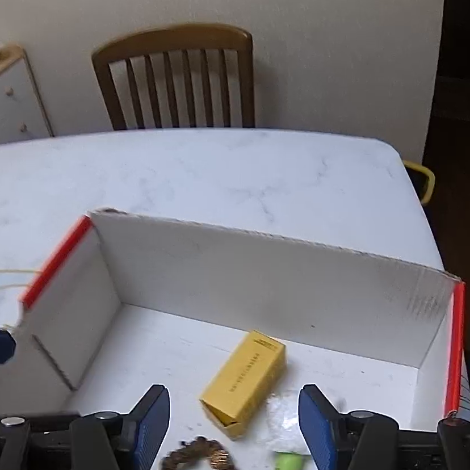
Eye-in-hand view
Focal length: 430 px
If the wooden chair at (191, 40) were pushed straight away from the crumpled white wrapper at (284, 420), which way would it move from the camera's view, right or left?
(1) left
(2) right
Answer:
(1)
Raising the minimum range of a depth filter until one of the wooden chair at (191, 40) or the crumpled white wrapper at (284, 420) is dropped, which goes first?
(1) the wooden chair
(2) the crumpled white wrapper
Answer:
(2)
